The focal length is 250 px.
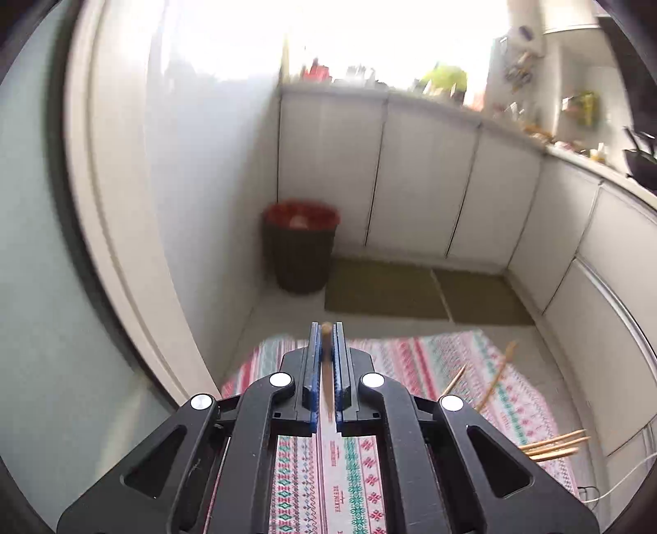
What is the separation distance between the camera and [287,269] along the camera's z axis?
0.911 metres

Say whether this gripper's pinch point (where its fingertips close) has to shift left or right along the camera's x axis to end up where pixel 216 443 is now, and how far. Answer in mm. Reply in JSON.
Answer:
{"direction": "left", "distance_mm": 31}

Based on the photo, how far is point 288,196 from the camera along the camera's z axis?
102.8 cm

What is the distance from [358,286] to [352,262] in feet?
0.573

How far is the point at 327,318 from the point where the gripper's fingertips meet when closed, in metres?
0.750

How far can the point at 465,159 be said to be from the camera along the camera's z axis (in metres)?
0.856

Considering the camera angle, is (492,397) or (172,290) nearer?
(172,290)

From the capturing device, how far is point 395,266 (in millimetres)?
1178

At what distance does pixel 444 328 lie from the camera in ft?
2.802

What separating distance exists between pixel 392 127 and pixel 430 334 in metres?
0.777

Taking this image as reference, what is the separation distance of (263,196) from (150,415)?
0.780 metres

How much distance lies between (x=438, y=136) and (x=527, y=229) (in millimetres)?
644

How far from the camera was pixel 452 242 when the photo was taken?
42.68 inches

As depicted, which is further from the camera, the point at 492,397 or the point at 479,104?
the point at 479,104

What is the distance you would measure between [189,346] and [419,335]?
0.760 metres

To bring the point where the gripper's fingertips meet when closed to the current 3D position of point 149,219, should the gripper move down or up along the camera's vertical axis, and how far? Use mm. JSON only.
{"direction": "up", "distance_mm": 75}

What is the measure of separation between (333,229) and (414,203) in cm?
39.2

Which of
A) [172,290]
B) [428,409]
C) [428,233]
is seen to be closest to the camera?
[428,409]

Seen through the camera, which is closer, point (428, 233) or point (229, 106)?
point (229, 106)

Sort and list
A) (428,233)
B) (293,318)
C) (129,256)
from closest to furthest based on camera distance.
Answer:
(129,256) → (293,318) → (428,233)

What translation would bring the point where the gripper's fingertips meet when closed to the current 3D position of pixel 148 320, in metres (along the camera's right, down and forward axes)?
(-0.154, 0.009, 0.043)

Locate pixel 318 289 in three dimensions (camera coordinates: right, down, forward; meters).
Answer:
(-0.040, 0.081, 0.991)

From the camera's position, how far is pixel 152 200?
16.7cm

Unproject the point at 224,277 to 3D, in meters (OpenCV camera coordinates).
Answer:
(-0.266, 0.023, 0.615)

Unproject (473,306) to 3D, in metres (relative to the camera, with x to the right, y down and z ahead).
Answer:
(0.630, 0.165, 0.965)

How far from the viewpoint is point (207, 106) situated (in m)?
0.374

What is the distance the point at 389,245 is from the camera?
1.125 m
